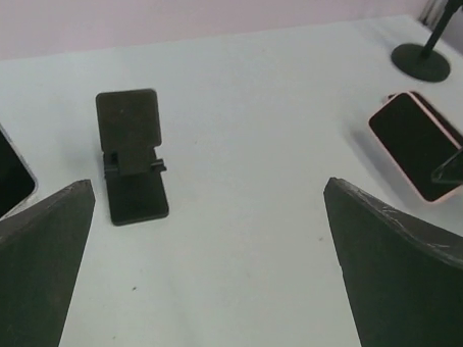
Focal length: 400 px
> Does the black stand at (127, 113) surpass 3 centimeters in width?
Yes.
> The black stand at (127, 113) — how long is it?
15.4 centimeters.
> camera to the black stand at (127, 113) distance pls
44.0 centimeters.
